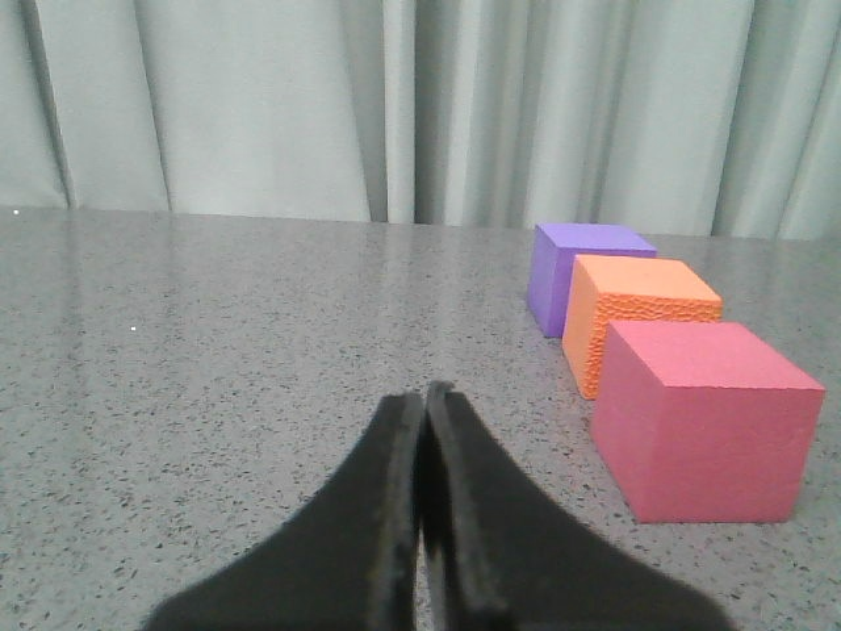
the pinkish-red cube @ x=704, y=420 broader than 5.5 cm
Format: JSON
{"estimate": true}
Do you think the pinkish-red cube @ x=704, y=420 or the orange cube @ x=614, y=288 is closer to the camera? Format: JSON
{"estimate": "pinkish-red cube"}
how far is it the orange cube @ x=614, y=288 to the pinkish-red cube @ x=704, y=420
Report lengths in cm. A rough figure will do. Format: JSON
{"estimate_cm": 10}
